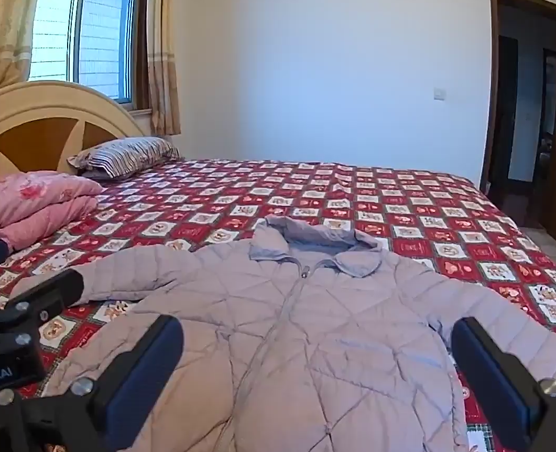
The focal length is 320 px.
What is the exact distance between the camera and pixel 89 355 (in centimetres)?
37.0

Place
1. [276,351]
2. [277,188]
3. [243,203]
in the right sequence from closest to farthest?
[276,351] → [243,203] → [277,188]

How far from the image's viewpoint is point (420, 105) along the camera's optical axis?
2162mm

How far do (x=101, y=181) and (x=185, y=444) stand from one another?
1.461 meters

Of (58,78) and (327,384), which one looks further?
(58,78)

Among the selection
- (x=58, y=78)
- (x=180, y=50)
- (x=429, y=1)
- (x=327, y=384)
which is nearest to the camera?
(x=327, y=384)

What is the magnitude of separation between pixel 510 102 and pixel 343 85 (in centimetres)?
268.9

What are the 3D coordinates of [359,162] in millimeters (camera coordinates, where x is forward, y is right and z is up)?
(2423, 630, 501)

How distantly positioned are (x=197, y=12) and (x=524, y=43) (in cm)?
395.9

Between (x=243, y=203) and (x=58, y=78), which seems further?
(x=58, y=78)

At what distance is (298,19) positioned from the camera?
2101 mm

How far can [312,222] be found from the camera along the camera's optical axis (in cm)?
88.5

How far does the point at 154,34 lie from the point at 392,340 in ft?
7.556

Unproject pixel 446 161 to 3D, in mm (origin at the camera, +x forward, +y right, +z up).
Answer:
(2257, 1327, 516)

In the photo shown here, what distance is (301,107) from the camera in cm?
236.5

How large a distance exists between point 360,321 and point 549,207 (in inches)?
112.40

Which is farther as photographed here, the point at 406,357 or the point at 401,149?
the point at 401,149

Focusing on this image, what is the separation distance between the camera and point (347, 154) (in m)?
2.424

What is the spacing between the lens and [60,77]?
1.362 meters

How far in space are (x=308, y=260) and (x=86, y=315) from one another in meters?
0.455

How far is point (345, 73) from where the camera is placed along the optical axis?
2.199 metres

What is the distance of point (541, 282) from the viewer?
1.718ft

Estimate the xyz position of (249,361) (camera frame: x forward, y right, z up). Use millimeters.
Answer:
(382, -40, -171)
